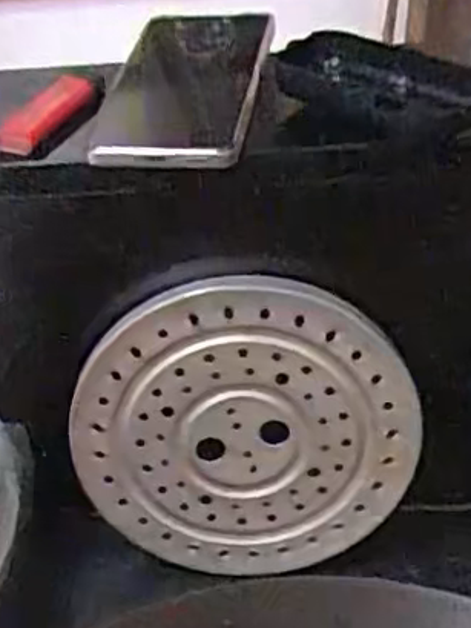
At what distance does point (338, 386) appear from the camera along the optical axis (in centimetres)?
51.5

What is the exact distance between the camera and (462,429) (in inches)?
23.22

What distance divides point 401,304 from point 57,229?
205mm

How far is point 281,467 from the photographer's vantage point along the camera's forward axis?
1.783 ft

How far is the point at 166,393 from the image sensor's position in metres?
0.518

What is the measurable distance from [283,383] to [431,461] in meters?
0.148

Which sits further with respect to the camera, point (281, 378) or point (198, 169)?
point (281, 378)

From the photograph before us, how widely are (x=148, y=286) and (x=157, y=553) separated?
0.600ft

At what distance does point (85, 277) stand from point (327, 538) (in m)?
0.229

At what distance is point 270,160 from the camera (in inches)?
18.00

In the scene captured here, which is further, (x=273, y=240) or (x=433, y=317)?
(x=433, y=317)

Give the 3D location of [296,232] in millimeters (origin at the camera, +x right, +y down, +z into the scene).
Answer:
(32, -43, 489)

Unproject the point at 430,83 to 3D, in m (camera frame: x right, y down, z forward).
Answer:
(0.095, -0.113, 0.464)

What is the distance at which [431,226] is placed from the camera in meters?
0.495

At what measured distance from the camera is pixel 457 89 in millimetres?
457

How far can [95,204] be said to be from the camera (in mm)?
472

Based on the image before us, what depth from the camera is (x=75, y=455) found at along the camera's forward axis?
0.538m

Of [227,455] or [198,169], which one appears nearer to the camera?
[198,169]

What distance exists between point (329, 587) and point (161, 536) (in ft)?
0.370

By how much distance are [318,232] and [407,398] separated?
4.36 inches

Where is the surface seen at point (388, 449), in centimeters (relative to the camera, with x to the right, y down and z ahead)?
(9.1, 8.2, 53.2)
